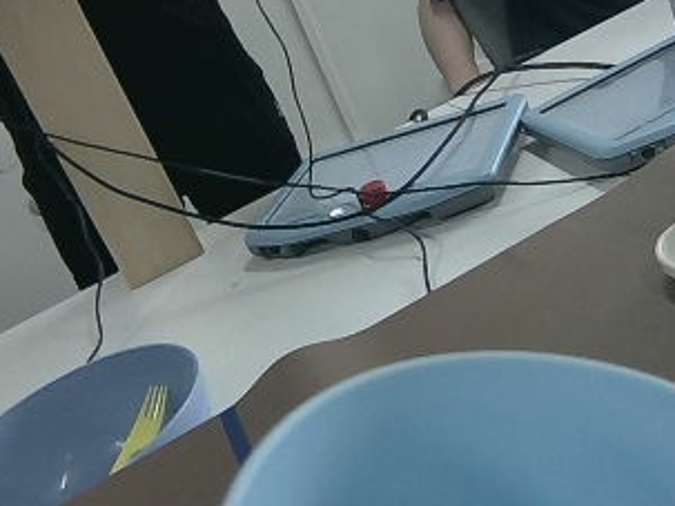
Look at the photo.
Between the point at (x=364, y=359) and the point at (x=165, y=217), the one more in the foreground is the point at (x=364, y=359).
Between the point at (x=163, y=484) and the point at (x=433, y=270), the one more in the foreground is the point at (x=163, y=484).
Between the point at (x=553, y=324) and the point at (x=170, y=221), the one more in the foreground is the point at (x=553, y=324).
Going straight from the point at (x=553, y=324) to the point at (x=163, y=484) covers 230mm.
